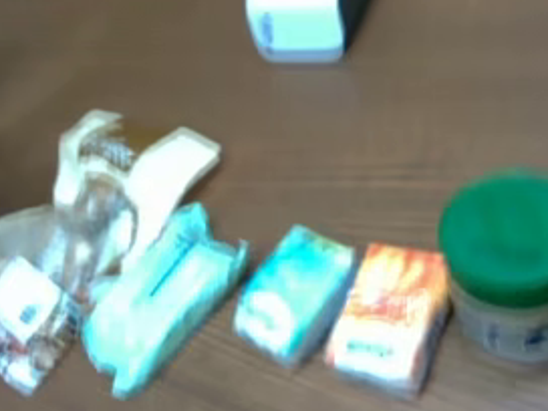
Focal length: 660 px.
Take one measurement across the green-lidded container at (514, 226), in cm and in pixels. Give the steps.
Physical span: about 9.5 cm
Edges: (513, 172), (517, 361)
Span in pixels = sqrt((517 - 513)^2 + (361 - 172)^2) = 189 px
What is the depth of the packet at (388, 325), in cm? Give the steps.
Physical span: about 7.9 cm
Edges: (370, 381), (413, 251)
Span in pixels = sqrt((413 - 370)^2 + (381 - 251)^2) = 137 px
Distance from the camera = focal length * physical span / span in pixels = 660 * 7.9 / 137 = 38.1 cm
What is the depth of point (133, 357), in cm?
41.5
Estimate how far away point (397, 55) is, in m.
0.537
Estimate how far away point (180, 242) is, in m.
0.445
